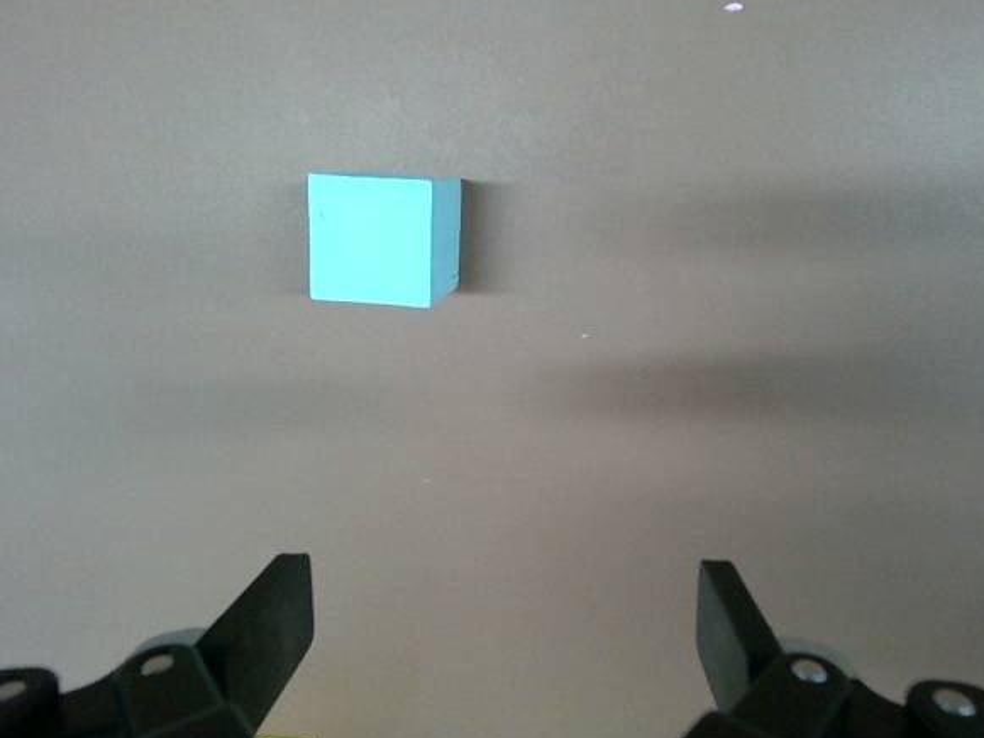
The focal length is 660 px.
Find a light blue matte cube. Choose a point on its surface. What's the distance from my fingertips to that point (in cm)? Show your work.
Where the fingertips would meet: pixel (506, 594), depth: about 16.4 cm
Light blue matte cube: pixel (381, 232), depth: about 30.0 cm
Forward = object depth - fingertip depth = 30.0 - 16.4 = 13.6 cm
Right of the fingertips: about -6.5 cm
Down from the fingertips: about -11.4 cm
Total distance = sqrt(forward^2 + right^2 + down^2) = sqrt(13.6^2 + (-6.5)^2 + (-11.4)^2) = 18.9 cm
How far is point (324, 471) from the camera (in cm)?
40.3
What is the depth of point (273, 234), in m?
0.370
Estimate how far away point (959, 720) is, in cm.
9.2
